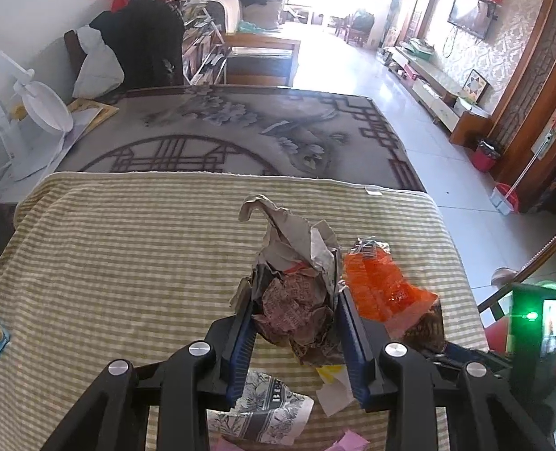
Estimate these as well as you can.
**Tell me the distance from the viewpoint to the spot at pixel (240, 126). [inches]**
About 19.8 in.

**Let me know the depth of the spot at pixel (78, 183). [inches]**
Approximately 14.7 in.

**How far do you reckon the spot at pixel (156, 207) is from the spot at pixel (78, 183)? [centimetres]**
Approximately 17.8 cm.

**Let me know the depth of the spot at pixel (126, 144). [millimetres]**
Its depth is about 450 mm.

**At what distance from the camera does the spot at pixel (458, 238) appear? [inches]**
Estimated at 54.6 in.

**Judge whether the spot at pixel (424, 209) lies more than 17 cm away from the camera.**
yes

